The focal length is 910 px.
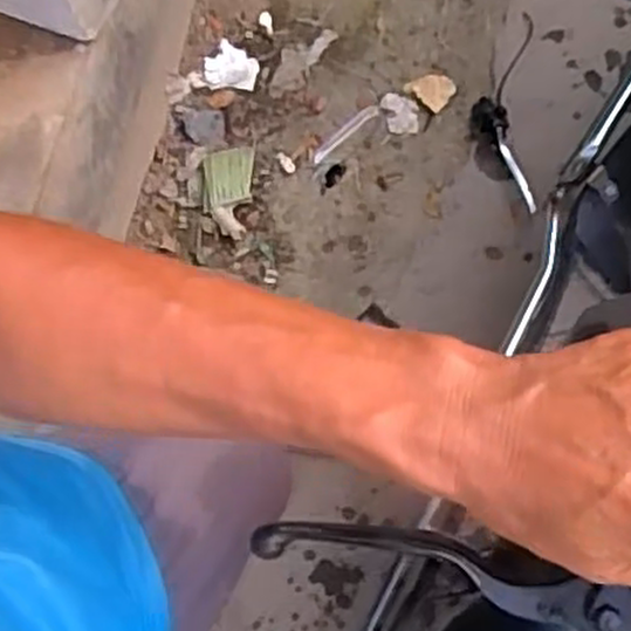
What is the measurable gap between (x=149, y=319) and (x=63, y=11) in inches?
31.32

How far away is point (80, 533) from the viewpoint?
553mm

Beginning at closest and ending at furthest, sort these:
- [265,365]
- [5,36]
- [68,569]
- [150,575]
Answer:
[265,365] → [68,569] → [150,575] → [5,36]

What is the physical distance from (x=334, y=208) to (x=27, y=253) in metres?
1.200

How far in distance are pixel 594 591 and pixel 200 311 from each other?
0.710ft

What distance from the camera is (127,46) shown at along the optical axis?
1237 mm

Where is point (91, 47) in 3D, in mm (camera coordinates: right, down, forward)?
(-265, -321, 1101)

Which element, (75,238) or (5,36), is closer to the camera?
(75,238)

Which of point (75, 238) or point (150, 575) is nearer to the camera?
point (75, 238)

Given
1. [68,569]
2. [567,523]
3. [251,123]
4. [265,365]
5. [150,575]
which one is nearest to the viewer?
[567,523]

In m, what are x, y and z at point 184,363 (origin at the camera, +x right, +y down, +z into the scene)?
(-0.052, 0.019, 0.369)

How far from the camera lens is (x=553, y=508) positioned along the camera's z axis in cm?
32.9

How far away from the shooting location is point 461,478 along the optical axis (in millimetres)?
346

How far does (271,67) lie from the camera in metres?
1.628

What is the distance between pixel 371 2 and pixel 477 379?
145.8cm

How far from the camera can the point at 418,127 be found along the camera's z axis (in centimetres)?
158.4

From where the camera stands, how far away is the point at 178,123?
5.181ft

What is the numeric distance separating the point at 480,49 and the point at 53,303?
137.0 centimetres

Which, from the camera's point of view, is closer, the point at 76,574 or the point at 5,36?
the point at 76,574

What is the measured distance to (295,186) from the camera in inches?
61.61

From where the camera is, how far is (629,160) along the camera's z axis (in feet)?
3.587

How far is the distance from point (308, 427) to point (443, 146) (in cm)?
128.3

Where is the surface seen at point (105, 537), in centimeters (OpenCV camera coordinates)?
(-12.7, 13.5, 57.1)
